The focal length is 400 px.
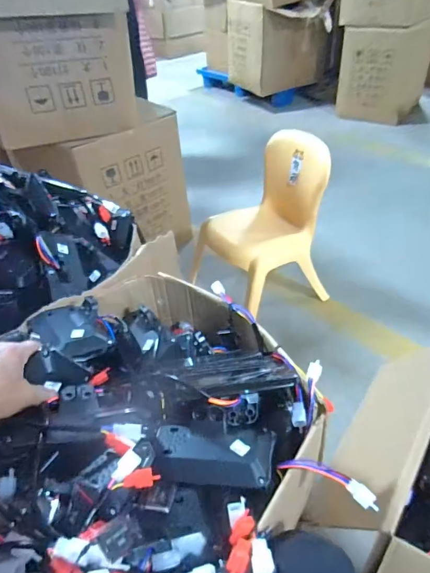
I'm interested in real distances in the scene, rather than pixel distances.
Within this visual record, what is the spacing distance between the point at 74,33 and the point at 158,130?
34.0 cm

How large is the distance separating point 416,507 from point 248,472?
550mm

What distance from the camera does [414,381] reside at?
0.725 metres

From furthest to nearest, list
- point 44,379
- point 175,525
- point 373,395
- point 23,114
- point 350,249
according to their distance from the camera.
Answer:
point 350,249
point 23,114
point 373,395
point 44,379
point 175,525

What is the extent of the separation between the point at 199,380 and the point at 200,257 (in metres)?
0.959

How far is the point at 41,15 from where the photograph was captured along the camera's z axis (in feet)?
3.872

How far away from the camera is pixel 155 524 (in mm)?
393

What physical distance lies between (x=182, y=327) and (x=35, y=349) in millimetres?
338

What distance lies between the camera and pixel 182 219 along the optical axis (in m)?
1.633

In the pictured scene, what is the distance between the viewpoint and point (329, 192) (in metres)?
2.157

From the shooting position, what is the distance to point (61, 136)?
1.347 metres

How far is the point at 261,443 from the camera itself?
1.531ft

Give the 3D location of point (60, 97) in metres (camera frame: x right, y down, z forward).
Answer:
(-0.446, -0.538, 1.286)

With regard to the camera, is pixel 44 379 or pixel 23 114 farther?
pixel 23 114

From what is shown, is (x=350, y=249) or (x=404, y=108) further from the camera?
(x=404, y=108)

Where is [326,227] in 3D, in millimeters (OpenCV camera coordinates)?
(609, -304, 2216)

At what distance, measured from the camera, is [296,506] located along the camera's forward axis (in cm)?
48.4

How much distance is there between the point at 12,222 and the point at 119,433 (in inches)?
19.00

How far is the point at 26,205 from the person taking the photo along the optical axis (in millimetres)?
774

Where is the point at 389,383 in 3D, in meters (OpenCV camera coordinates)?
(0.351, 0.197, 0.773)

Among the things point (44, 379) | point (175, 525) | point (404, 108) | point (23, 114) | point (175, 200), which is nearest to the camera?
point (175, 525)

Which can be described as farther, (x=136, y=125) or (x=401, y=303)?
(x=401, y=303)

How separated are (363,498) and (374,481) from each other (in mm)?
233
